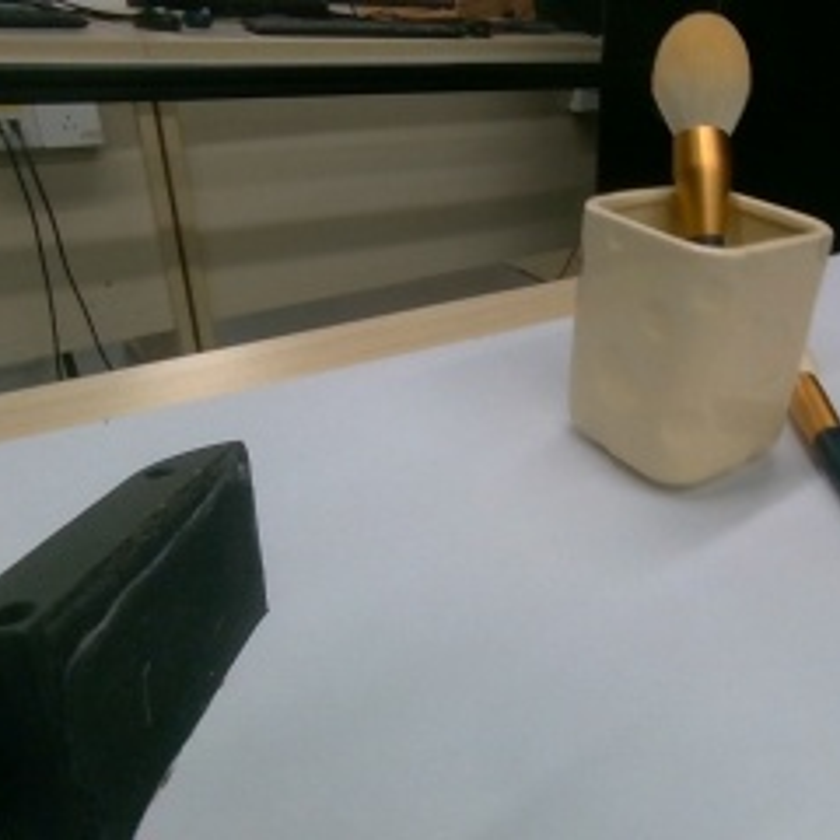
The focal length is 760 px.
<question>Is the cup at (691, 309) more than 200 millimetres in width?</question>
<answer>no</answer>
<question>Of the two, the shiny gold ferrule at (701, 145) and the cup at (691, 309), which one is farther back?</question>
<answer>the shiny gold ferrule</answer>
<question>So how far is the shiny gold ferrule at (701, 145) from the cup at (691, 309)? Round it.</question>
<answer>about 0.09 metres</answer>
